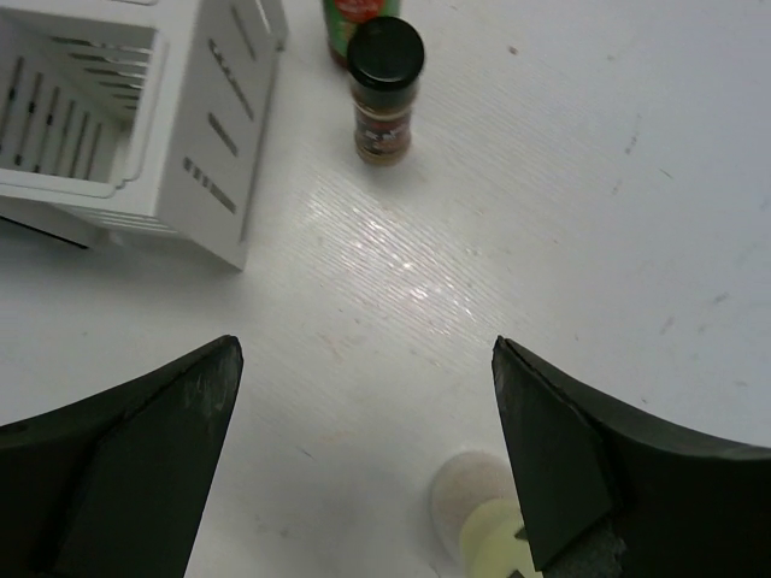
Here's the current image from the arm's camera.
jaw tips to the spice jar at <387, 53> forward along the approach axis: 162 mm
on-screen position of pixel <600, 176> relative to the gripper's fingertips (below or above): above
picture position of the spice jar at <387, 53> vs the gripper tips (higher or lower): higher
